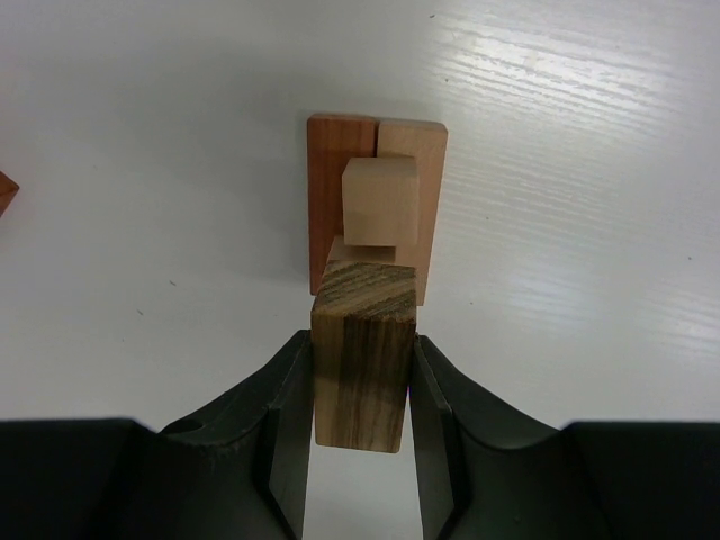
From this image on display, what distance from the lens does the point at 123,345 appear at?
0.905 ft

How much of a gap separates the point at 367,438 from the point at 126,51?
192 millimetres

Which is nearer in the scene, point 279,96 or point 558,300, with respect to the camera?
point 279,96

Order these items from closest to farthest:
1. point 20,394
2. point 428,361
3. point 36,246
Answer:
point 428,361 < point 36,246 < point 20,394

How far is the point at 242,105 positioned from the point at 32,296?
0.181 m

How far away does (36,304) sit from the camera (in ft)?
0.870

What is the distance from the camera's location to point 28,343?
0.281 metres

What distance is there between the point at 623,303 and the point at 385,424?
0.165 meters

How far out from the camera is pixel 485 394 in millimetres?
91

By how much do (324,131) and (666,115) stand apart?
0.148m

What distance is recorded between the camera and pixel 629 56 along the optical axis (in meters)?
0.180

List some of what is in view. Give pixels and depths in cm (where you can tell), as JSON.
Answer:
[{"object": "started tower", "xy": [339, 169]}, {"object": "small cube", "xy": [381, 201], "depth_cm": 17.3}, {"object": "dark-grained bar", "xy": [360, 350], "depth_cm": 12.7}]

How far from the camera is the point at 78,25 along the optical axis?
19.0cm

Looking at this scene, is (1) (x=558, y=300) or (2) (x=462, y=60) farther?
(1) (x=558, y=300)

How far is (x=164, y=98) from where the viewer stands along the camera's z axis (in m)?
0.202

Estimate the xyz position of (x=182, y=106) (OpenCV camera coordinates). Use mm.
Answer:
(-86, -78, 203)

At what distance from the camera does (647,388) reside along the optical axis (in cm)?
26.1

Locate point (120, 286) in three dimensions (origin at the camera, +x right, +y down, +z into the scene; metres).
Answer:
(-0.143, 0.006, 0.254)
